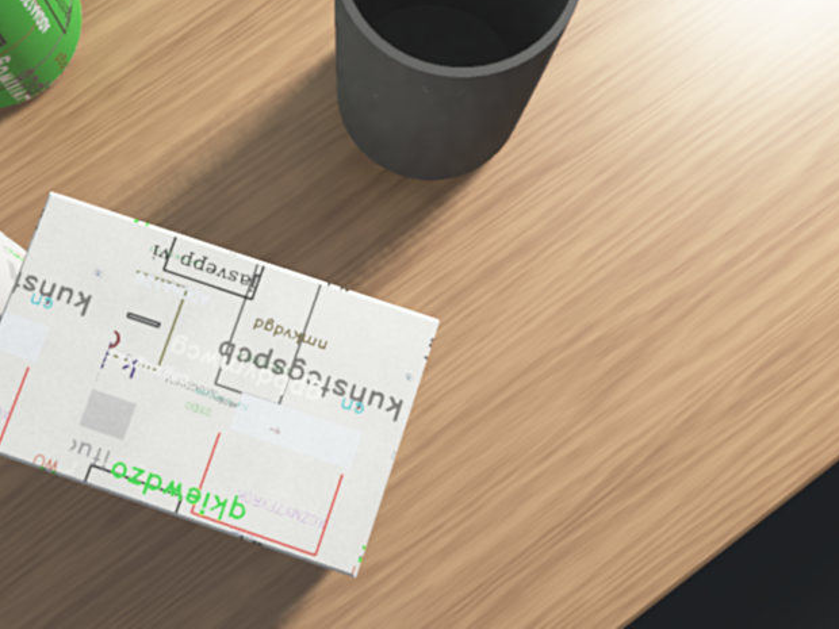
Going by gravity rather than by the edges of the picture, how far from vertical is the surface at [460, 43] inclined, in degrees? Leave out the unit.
90
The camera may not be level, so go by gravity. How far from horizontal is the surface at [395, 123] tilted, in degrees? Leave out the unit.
90
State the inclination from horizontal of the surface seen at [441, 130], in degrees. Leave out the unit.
90
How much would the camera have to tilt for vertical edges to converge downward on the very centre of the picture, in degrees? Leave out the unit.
10
